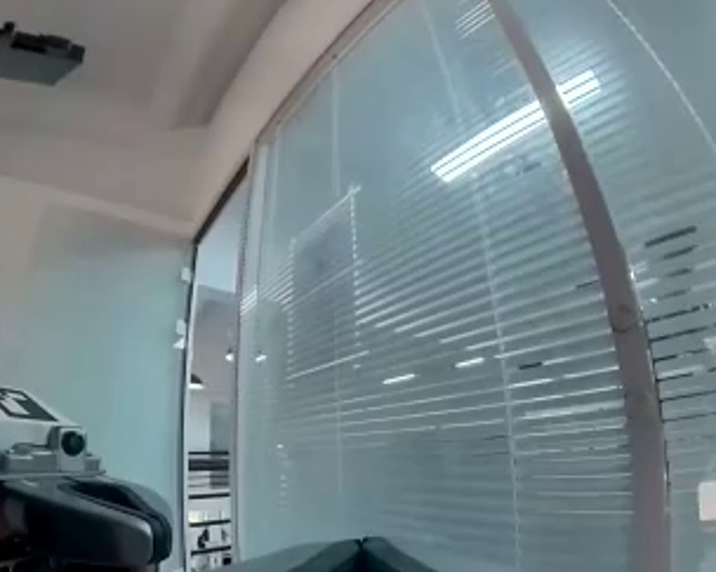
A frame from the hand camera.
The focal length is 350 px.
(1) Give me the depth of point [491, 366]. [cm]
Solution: 49.3
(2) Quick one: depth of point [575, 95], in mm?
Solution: 492
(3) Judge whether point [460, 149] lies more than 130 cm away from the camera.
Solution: no
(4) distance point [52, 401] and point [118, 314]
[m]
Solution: 0.597
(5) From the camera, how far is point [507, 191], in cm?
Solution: 55.9
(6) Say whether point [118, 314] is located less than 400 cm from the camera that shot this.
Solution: yes
